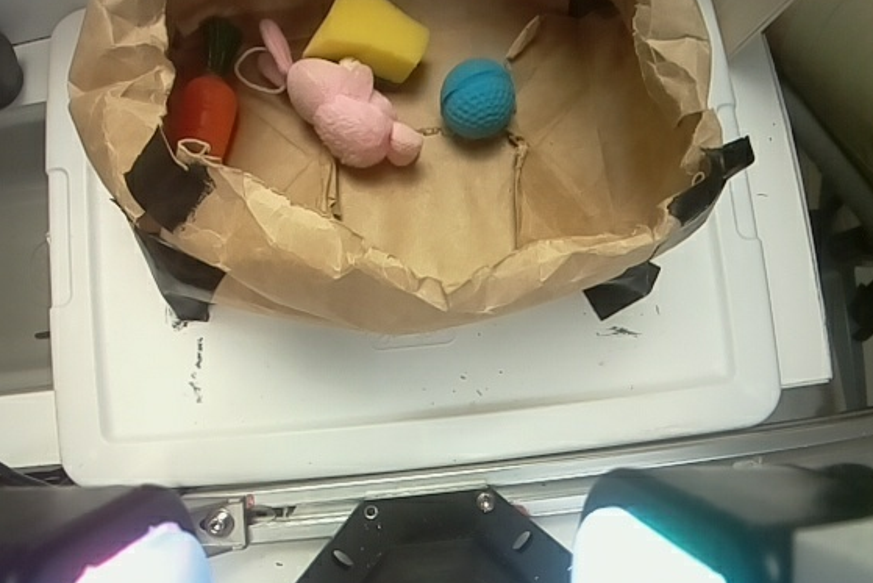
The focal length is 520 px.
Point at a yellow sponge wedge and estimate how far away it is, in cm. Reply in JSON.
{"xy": [367, 33], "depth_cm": 25.9}
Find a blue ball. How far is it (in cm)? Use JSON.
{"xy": [478, 97], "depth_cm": 25.8}
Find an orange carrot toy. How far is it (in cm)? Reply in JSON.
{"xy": [205, 110], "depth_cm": 27.3}
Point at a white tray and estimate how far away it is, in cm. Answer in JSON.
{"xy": [413, 399], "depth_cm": 28.2}
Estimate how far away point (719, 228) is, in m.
0.285
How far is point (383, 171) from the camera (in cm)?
29.3
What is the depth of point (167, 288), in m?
0.252
